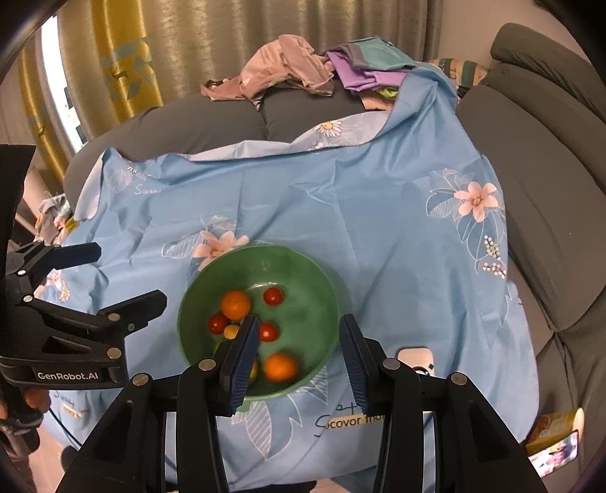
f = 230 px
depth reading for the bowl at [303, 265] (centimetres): 31.3
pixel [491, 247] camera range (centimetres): 35.1
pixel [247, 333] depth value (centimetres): 9.8
